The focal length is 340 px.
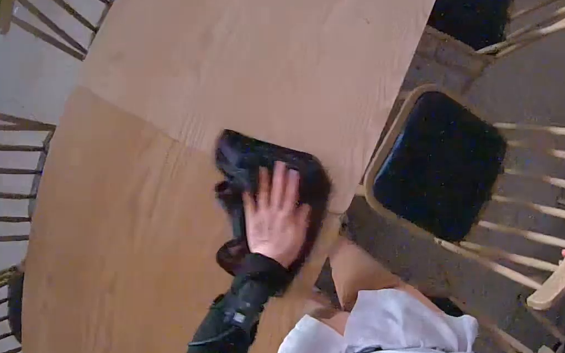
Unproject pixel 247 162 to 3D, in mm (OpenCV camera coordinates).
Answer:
(-60, -23, 582)

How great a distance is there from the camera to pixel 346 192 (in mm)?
579

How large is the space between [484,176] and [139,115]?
0.909 m

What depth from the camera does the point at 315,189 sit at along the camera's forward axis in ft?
1.896

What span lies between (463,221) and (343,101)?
0.585m

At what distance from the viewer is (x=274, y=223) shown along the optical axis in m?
0.561

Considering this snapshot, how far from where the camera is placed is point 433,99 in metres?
0.885

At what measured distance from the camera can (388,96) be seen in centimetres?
56.9

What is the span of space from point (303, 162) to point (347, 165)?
7.5cm

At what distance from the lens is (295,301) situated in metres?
0.603

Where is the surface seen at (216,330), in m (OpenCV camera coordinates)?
(-0.088, 0.194, 0.394)

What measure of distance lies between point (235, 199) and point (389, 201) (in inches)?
19.86

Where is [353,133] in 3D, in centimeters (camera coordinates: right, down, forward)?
(12.1, -7.4, 57.2)

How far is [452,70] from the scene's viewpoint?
2.901 ft

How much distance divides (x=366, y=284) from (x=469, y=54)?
0.740 metres

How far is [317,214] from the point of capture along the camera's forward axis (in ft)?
1.903

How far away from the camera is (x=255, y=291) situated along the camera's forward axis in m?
0.448
